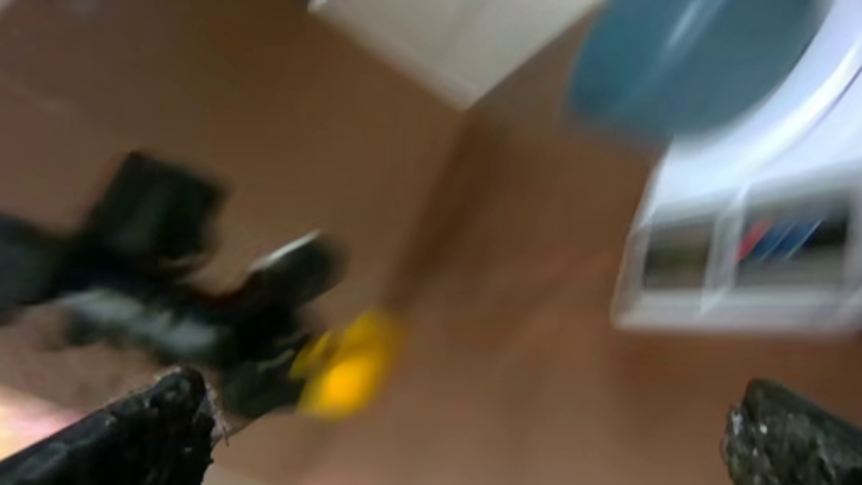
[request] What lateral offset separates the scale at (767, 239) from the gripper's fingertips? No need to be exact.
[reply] right: 14 centimetres
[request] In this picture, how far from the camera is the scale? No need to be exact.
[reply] 26 centimetres
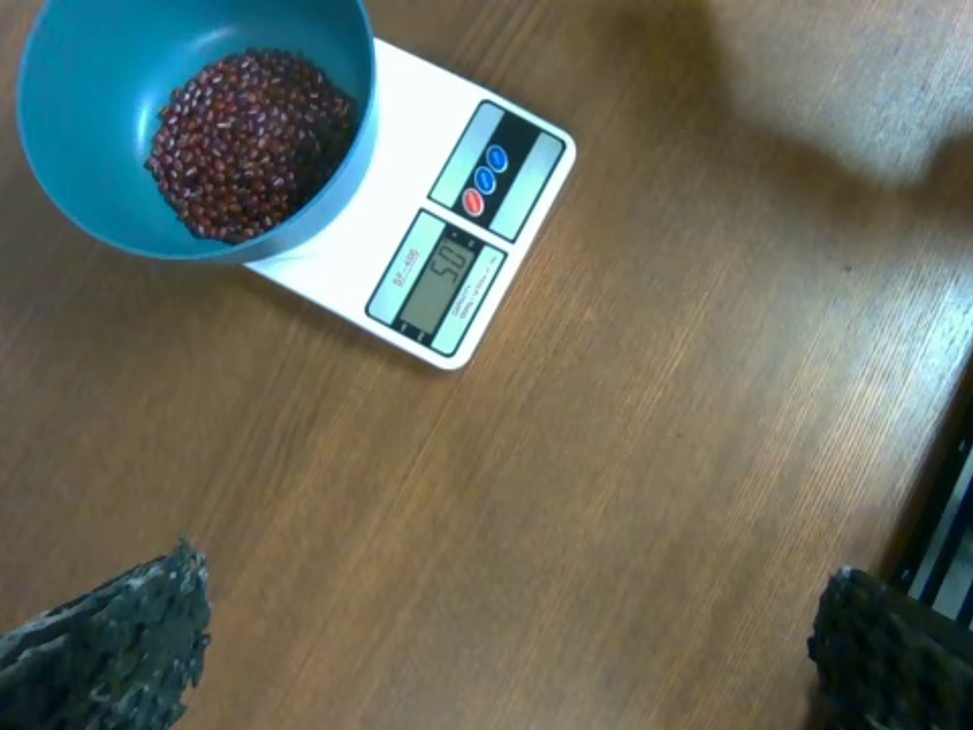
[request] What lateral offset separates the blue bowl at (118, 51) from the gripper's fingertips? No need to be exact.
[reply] left: 21 centimetres
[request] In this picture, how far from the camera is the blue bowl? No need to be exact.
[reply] 34 centimetres
